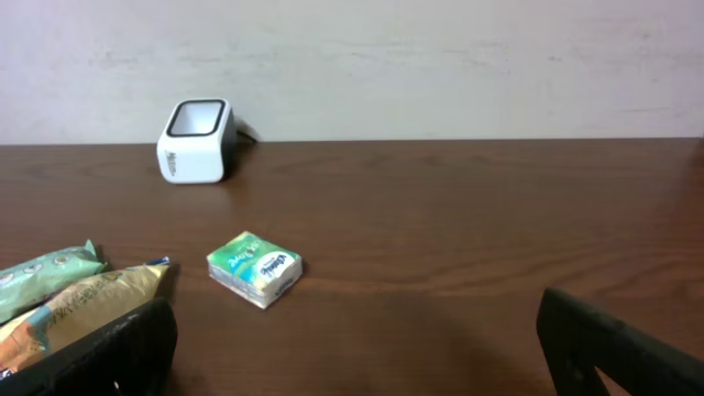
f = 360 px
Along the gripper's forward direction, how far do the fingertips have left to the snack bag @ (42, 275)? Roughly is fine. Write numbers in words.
seventeen centimetres
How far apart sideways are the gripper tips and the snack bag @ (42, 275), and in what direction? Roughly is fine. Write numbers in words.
left: twenty-six centimetres
